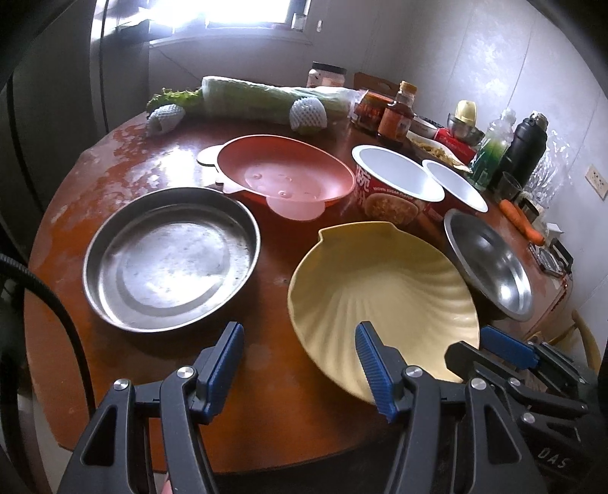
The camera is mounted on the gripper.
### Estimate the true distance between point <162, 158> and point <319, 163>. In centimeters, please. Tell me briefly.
Point <162, 158> and point <319, 163> sit about 21.1 cm from each other.

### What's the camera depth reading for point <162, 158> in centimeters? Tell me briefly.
The camera is separated from point <162, 158> by 25.1 cm.

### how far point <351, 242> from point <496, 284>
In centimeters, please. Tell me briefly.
Point <351, 242> and point <496, 284> are 20.5 cm apart.

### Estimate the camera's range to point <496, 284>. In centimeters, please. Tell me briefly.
The z-distance from the camera to point <496, 284> is 21.0 cm.

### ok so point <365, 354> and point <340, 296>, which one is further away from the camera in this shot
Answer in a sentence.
As for point <365, 354> and point <340, 296>, the farther away is point <340, 296>.

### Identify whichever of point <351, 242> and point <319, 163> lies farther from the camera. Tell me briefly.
For point <351, 242> versus point <319, 163>, the deeper object is point <319, 163>.

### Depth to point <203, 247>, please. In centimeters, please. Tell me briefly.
The depth at point <203, 247> is 16.9 cm.

